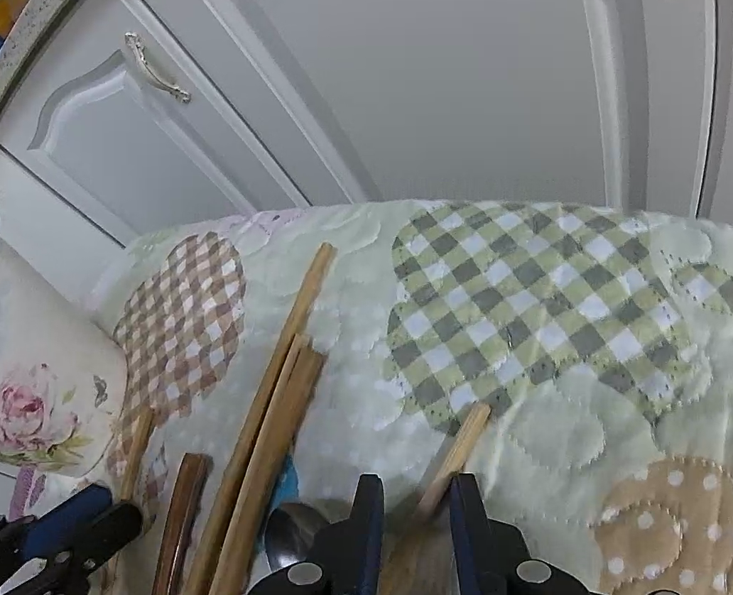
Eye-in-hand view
Query: How much distance separates the camera from the spot at pixel 229,348? Answer in m. Roughly is fine. Leave out the unit.
Result: 0.19
Query: How much distance separates the camera from the spot at pixel 175,77? Answer in m. Roughly is fine. Leave out the unit.
Result: 0.38
Query: How much distance separates the camera from the spot at pixel 360,517? Answer in m. Roughly is fine. Leave out the unit.
Result: 0.09
Query: How much distance separates the camera from the spot at pixel 490,576? Answer in m. Roughly is fine. Leave out the unit.
Result: 0.07
Query: How much distance separates the camera from the spot at pixel 436,349? Answer in m. Roughly is fine. Leave out the unit.
Result: 0.14
Query: How much distance separates the camera from the spot at pixel 664,511? Answer in m. Roughly is fine. Leave out the unit.
Result: 0.08
